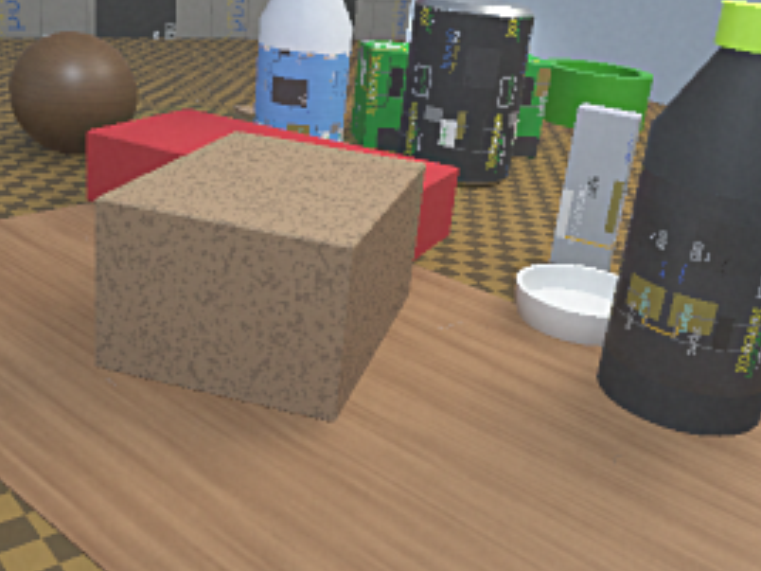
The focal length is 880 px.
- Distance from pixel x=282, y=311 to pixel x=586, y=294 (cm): 18
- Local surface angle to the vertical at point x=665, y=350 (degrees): 0
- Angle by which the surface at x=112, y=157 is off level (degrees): 90
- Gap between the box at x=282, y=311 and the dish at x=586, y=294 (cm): 4
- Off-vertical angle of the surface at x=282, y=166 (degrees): 90
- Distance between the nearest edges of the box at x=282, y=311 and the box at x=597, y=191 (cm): 9
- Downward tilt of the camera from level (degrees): 23
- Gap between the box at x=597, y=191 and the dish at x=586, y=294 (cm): 3
